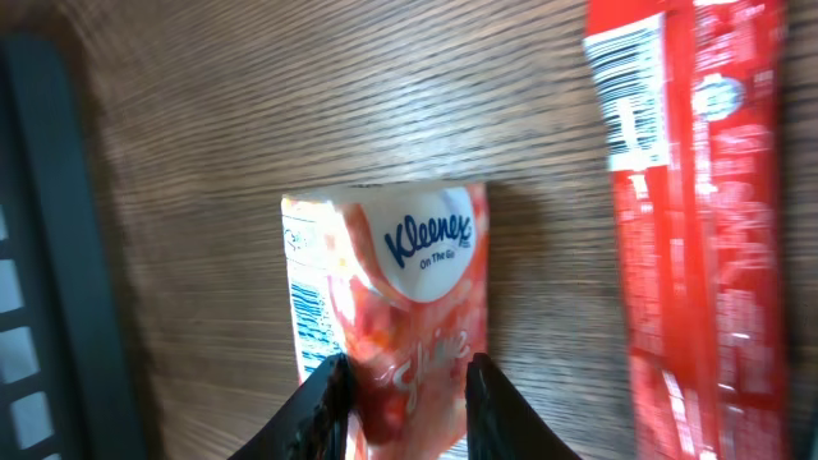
Question: How far the fingers are from the red stick packet near (683, 55)? Reply in plain English.
Answer: 9.0 cm from the fingertips.

Question: How far the fingers are from the orange-and-white packet near (387, 243)? Reply in plain English.
Answer: 3.3 cm from the fingertips.

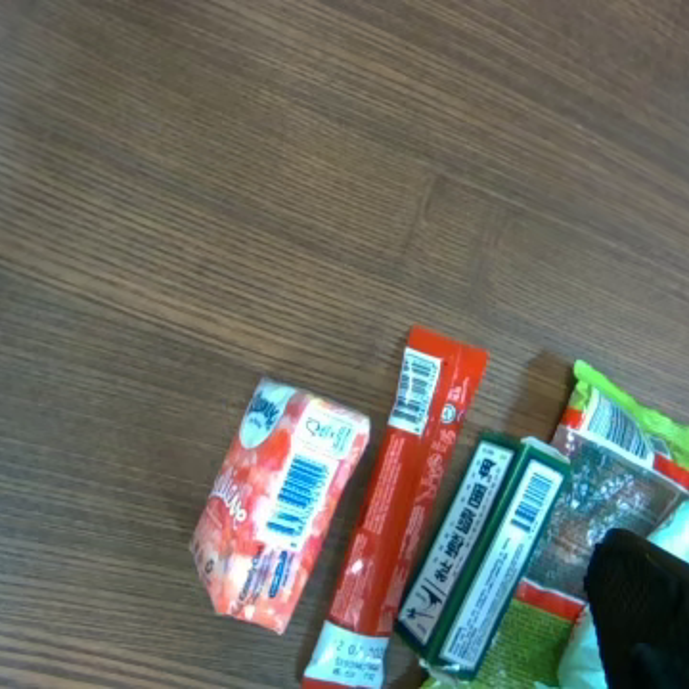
Question: How far the fingers are from the red stick packet near (443, 362)? Reply in plain English.
Answer: 17.4 cm from the fingertips.

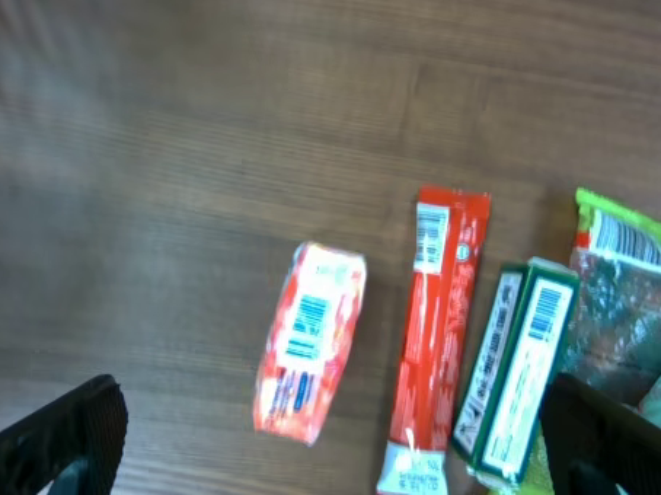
Question: How far the fingers are from the orange-and-white packet near (303, 361)? Reply in plain English.
Answer: 8.3 cm from the fingertips.

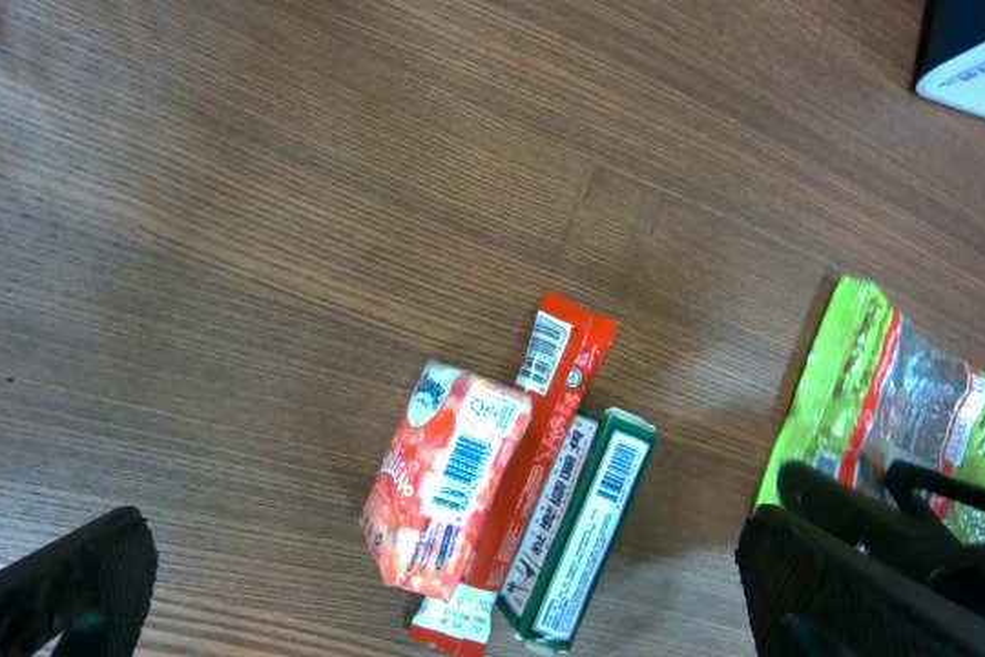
Question: How far the fingers are from the red stick packet near (571, 336)? Reply in plain English.
Answer: 16.7 cm from the fingertips.

